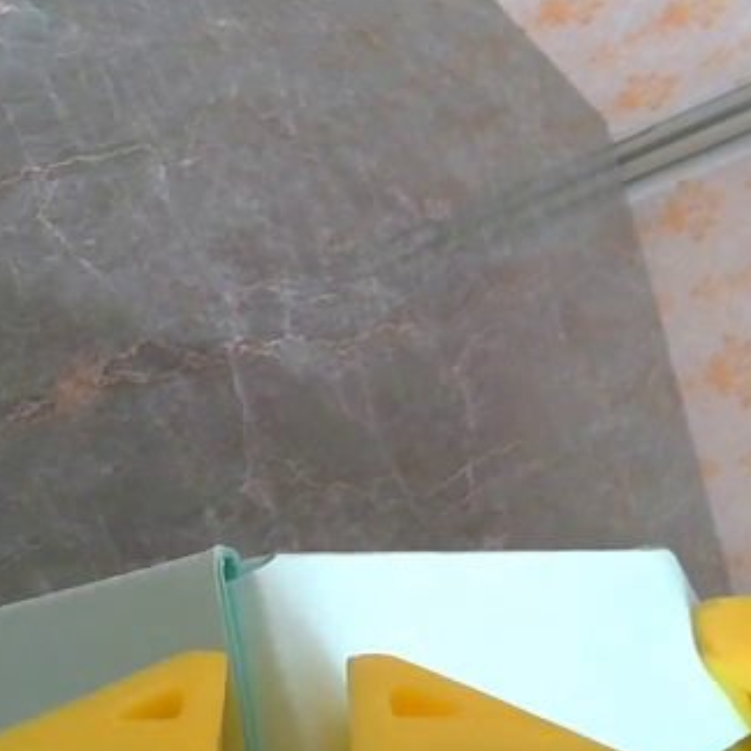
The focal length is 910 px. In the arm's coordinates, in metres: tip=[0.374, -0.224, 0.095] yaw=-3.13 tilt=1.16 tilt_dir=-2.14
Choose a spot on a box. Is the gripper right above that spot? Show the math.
Box: pixel (467, 610)
Going straight down, the gripper lands at: (280, 705)
Error right in the picture ~ 0.030 m
Error up in the picture ~ 0.013 m
Picture right, in the arm's axes = (cos(yaw), sin(yaw)) = (cos(-3.13), sin(-3.13)) = (-1.000, -0.012)
Picture up, in the arm's axes = (-sin(yaw), cos(yaw)) = (0.012, -1.000)
Move = error right * picture right + error up * picture up = 0.030 * (-1.000, -0.012) + 0.013 * (0.012, -1.000) = (-0.030, -0.013) m
New position = tip + move = (0.374, -0.224) + (-0.030, -0.013) = (0.344, -0.237) m
Distance to move = sqrt((-0.030)**2 + (-0.013)**2) = 0.033 m
Lined up (within 0.02 m)? 0.033 >= 0.02, so no
